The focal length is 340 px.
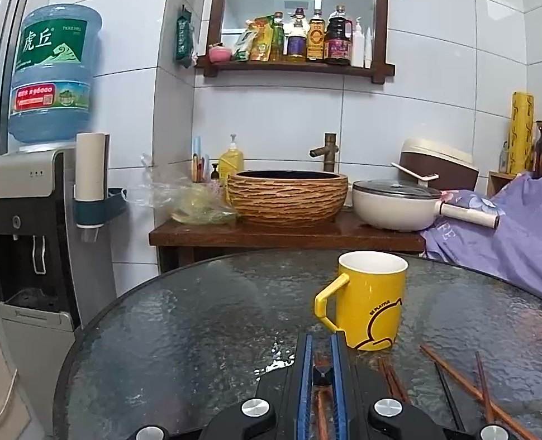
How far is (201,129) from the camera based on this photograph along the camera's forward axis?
4.442 feet

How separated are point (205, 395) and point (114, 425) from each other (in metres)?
0.10

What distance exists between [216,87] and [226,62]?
0.13m

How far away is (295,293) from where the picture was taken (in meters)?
0.57

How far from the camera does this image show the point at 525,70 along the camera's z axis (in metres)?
1.20

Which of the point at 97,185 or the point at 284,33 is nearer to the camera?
the point at 97,185

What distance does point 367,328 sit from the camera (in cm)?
38.0

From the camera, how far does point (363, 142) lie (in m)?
1.33

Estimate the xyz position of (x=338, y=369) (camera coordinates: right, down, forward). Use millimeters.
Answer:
(19, 43, 91)

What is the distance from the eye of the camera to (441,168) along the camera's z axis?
1.08 metres

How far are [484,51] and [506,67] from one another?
0.14 m

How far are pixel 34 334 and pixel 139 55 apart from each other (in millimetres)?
872

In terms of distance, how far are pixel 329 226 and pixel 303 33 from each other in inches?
30.12

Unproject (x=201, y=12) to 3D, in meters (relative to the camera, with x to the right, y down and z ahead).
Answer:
(-0.319, -0.873, 1.233)

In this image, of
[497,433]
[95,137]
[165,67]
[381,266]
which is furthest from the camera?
[165,67]

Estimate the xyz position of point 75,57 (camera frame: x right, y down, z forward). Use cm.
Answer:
(-54.7, -44.8, 74.8)

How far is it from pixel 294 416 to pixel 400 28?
1531 millimetres

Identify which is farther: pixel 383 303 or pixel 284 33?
pixel 284 33

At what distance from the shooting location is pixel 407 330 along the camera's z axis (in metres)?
0.43

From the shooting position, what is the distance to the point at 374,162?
1345mm

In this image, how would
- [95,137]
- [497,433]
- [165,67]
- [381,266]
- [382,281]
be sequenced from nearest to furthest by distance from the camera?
[497,433] → [382,281] → [381,266] → [95,137] → [165,67]

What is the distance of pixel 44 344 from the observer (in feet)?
2.62

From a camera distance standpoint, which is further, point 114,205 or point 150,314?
point 114,205
